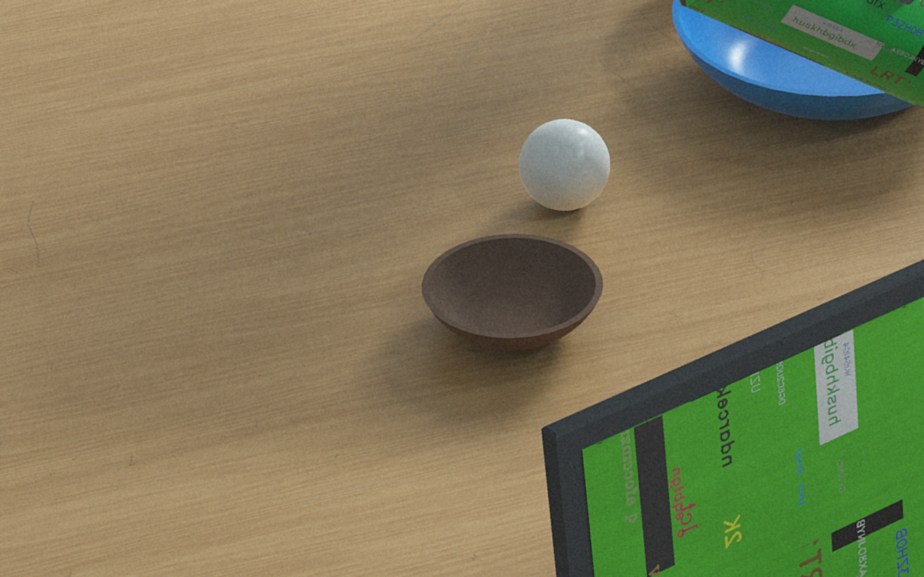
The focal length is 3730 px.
depth of the ball near <564, 164>
A. 0.6 ft B. 5.3 ft C. 2.6 ft D. 1.3 ft
B
More than 4 ft between the camera and the bowl near <512, 290>?
A. Yes B. No
A
How far would I have to move to get from the ball near <564, 164> to the bowl near <512, 290> in a straight line?
A. 0.1 ft B. 0.2 ft
B
Distance from the spot at <19, 288> to the spot at <344, 265>?
A. 0.5 ft B. 0.7 ft C. 1.0 ft
A
